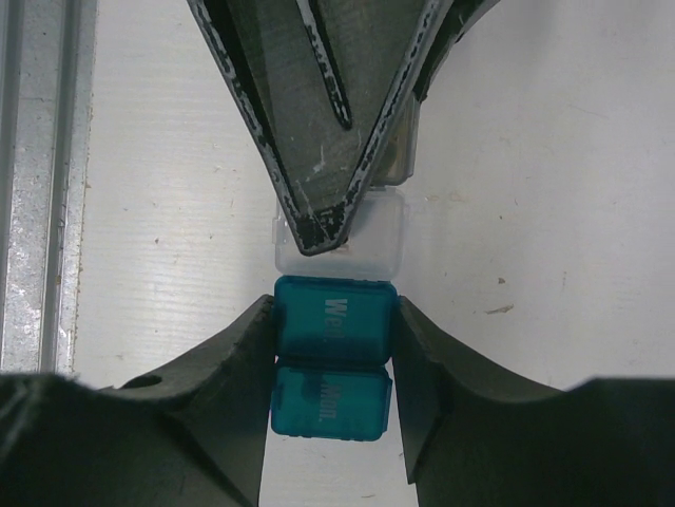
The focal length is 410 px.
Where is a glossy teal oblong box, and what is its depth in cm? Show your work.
Position in the image: (331, 319)
Edge pixels: (276, 317), (390, 324)
Size in pixels = √((390 − 276)² + (324 − 317)²) = 114 px
Physical size ≈ 3.7 cm
Depth = focal length × physical size / size in pixels = 410 × 3.7 / 114 = 13.3 cm
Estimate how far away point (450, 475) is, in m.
0.073
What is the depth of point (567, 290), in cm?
23.0
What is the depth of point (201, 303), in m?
0.222
